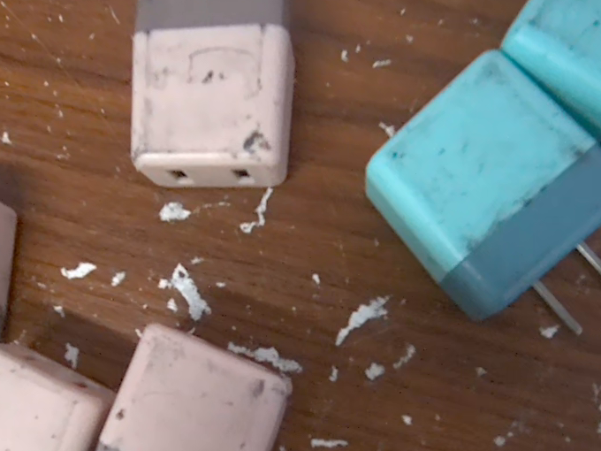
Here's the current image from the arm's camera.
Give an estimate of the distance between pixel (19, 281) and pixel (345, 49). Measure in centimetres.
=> 11.9cm
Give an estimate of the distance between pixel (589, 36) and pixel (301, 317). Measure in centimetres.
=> 9.0cm
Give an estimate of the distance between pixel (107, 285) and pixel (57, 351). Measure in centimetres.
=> 2.5cm
